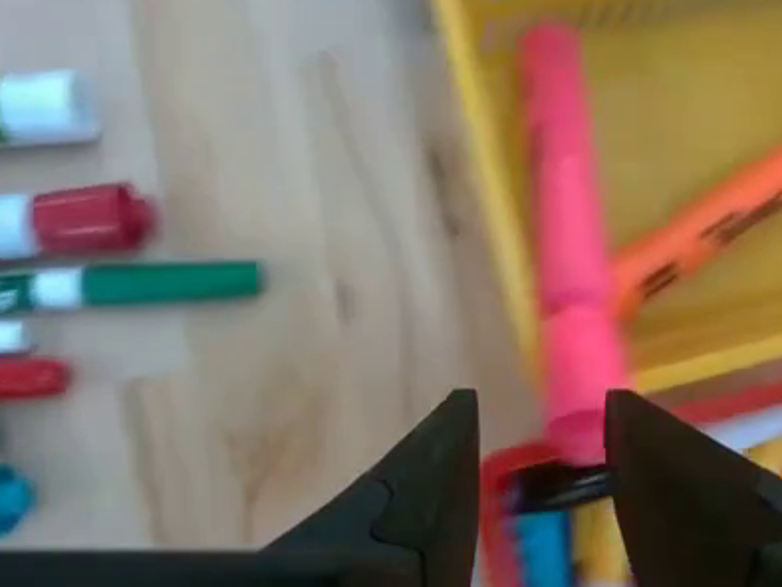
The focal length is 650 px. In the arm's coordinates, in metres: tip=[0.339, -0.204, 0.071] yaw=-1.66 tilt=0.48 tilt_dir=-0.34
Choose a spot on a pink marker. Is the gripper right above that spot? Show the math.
Pink marker: at (586, 369)
Spot straight below the gripper: (480, 392)
Error right in the picture ≈ 0.014 m
Error up in the picture ≈ 0.007 m
Picture right, in the arm's axes = (cos(yaw), sin(yaw)) = (cos(-1.66), sin(-1.66)) = (-0.089, -0.996)
Picture up, in the arm's axes = (-sin(yaw), cos(yaw)) = (0.996, -0.089)
Move = error right × picture right + error up × picture up = 0.014 × (-0.089, -0.996) + 0.007 × (0.996, -0.089) = (0.006, -0.015) m
Target = tip + move = (0.339, -0.204) + (0.006, -0.015) = (0.345, -0.219) m
Length of the move = √(0.006² + (-0.015)²) = 0.016 m
Lined up (within 0.02 m)? 0.016 < 0.02, so yes
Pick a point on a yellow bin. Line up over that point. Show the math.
Yellow bin: at (741, 30)
Spot straight below the gripper: (480, 392)
Error right in the picture ≈ 0.083 m
Error up in the picture ≈ 0.116 m
Picture right, in the arm's axes = (cos(yaw), sin(yaw)) = (cos(-1.66), sin(-1.66)) = (-0.089, -0.996)
Picture up, in the arm's axes = (-sin(yaw), cos(yaw)) = (0.996, -0.089)
Move = error right × picture right + error up × picture up = 0.083 × (-0.089, -0.996) + 0.116 × (0.996, -0.089) = (0.108, -0.093) m
Target = tip + move = (0.339, -0.204) + (0.108, -0.093) = (0.447, -0.297) m
Length of the move = √(0.108² + (-0.093)²) = 0.143 m
Already lined up (within 0.02 m)? 0.143 ≥ 0.02, so no
